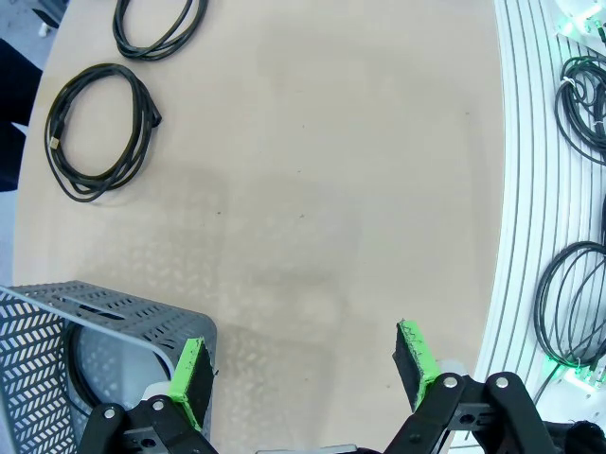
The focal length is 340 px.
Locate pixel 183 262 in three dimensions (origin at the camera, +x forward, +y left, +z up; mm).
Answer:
(336, 122, -32)

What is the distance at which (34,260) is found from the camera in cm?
34.6

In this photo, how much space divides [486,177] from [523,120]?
0.813 ft

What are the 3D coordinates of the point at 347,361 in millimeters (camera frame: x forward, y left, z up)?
(330, -46, -133)

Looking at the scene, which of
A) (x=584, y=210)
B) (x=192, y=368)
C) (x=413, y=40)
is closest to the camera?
(x=192, y=368)

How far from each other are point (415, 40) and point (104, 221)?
0.399 metres

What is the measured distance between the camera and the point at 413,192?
325mm

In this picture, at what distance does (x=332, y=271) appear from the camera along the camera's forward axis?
329 mm

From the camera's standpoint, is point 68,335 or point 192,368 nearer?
point 192,368

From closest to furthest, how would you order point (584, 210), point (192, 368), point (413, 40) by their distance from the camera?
point (192, 368), point (413, 40), point (584, 210)

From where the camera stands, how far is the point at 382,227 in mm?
327

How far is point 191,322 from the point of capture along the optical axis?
304mm

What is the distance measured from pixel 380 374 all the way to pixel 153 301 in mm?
250

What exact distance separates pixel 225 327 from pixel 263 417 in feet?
0.363

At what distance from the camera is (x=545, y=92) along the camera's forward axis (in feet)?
1.479

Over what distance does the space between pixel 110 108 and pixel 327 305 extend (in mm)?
329

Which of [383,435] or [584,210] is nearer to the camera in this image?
[383,435]

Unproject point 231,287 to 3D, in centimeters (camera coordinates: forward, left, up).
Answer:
(33.4, 7.0, -5.5)

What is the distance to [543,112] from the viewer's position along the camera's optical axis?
0.453 metres

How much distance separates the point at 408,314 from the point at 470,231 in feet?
0.348

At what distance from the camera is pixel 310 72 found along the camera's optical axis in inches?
12.90

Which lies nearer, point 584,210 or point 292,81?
point 292,81

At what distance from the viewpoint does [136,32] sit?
336 millimetres
